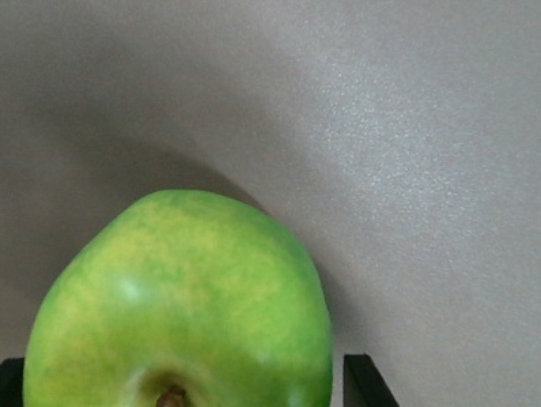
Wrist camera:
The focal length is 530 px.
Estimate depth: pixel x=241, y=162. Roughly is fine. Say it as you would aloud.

seventeen centimetres

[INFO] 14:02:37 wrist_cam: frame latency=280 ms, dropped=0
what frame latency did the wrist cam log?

The wrist cam logged a frame latency of 280 ms.

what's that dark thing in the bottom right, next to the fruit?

It looks like the tip of one of the gripper's black fingers.

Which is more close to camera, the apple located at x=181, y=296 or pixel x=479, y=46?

the apple located at x=181, y=296

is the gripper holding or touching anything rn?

There's a green fruit between the two black fingertips, but I can't tell if they're actually touching it.

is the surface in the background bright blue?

No, it's grey.

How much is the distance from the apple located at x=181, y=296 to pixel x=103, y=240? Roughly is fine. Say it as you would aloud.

three centimetres

